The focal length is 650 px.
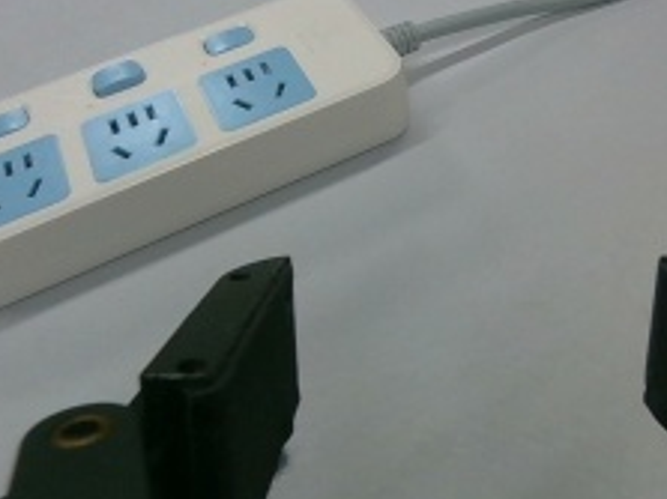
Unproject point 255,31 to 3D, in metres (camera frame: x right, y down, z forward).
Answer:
(-0.028, -0.083, 0.253)

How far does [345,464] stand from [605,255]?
0.340 feet

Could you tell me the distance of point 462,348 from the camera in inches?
7.45

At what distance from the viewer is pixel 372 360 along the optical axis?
19.3 cm

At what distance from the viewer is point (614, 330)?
0.18 m

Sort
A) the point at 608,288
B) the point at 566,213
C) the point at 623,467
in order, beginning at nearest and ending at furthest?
the point at 623,467 → the point at 608,288 → the point at 566,213

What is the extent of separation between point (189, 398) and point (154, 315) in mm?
152

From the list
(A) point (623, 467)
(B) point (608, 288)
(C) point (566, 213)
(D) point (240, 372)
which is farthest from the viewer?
(C) point (566, 213)

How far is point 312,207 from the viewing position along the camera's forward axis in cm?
23.3

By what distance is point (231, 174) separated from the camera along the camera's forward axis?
0.736 ft

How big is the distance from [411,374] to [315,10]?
148 mm

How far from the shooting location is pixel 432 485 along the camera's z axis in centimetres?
16.7

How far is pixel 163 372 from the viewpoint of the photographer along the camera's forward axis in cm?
7.4

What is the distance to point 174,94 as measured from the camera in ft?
0.78

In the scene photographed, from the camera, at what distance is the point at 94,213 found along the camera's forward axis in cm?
21.5

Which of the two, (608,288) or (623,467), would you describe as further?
(608,288)

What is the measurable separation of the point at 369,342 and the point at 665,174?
120 mm

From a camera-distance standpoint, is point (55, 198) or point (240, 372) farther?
point (55, 198)

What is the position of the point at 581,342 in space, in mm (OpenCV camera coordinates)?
(73, 27, 183)

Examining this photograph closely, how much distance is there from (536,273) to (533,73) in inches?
3.92

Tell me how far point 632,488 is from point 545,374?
0.04m

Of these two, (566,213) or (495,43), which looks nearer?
(566,213)

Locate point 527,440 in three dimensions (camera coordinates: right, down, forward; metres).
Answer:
(0.052, 0.052, 0.169)
